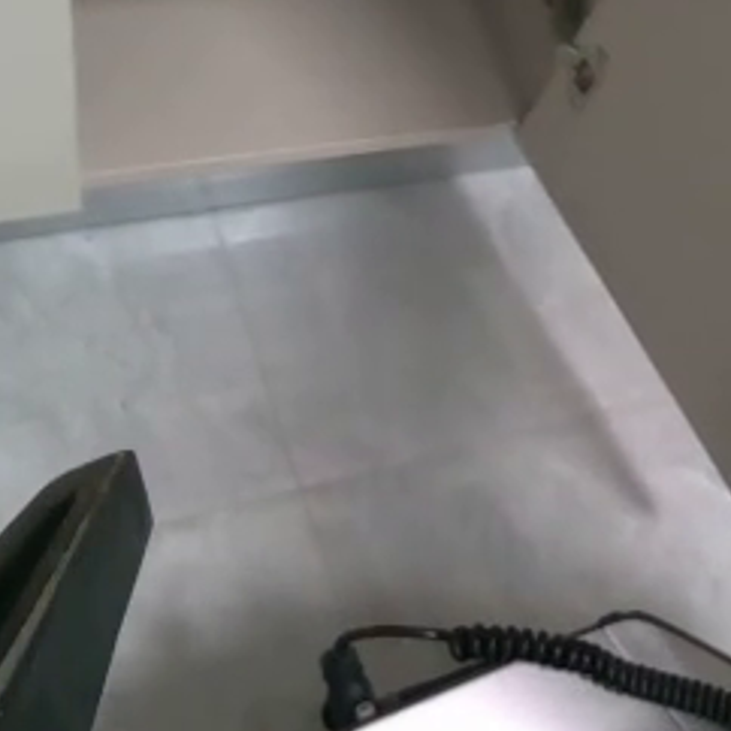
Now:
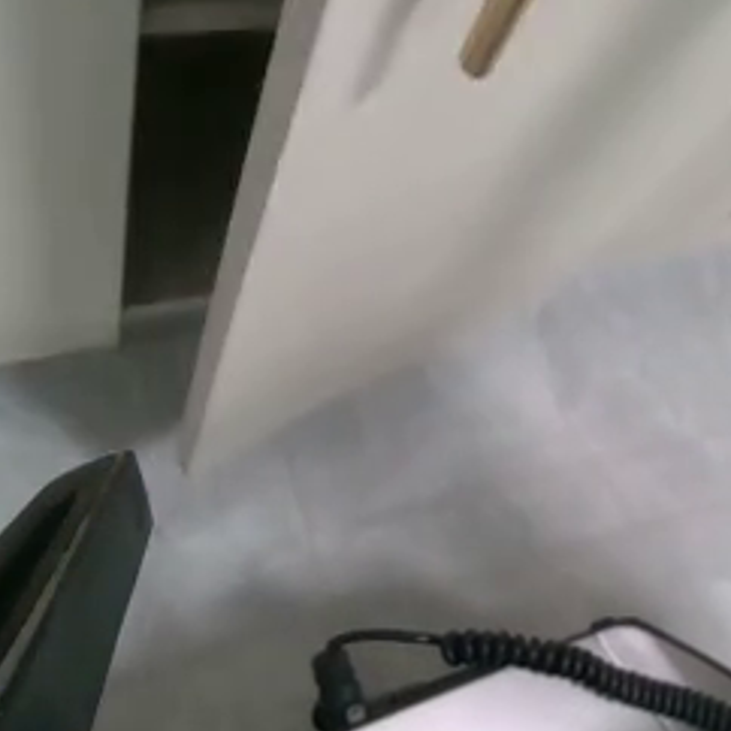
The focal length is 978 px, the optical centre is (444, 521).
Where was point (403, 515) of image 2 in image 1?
[366, 397]
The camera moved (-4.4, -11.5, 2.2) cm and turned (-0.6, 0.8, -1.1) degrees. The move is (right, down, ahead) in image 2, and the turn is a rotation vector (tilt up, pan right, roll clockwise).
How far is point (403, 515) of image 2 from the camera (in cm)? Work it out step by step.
Match in image 1: (366, 397)
Lens distortion: small
Corrected for the turn = (366, 397) rotated by (0.6, -0.8, 1.1) degrees = (355, 385)
Disparity in y = 385 − 515 = -130 px
Pixels from centre = 385 − 521 = -136 px
Depth = (focal length × move down − pixels from centre × move ahead) ÷ disparity = (978 × (-11.5) − (-136) × 2.2) ÷ (-130) = (-11247 − (-299.2)) ÷ (-130) = -10947.8 ÷ (-130) = 84.2 cm
